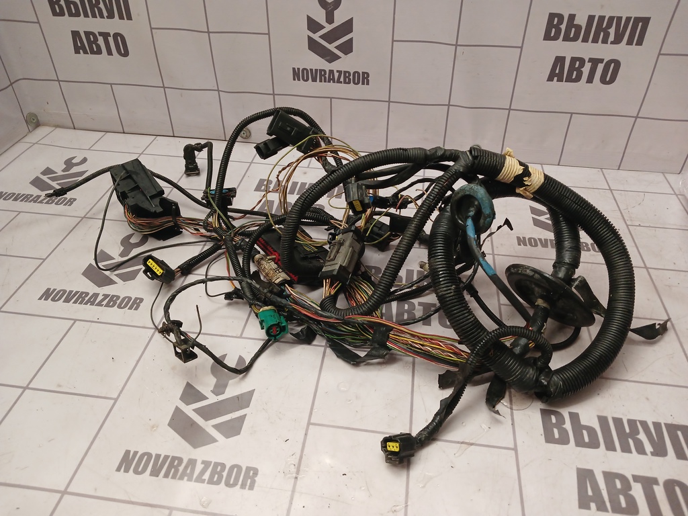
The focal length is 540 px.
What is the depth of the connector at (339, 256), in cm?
66.8
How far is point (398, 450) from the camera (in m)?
0.48
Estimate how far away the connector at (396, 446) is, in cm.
48.6
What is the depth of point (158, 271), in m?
0.66
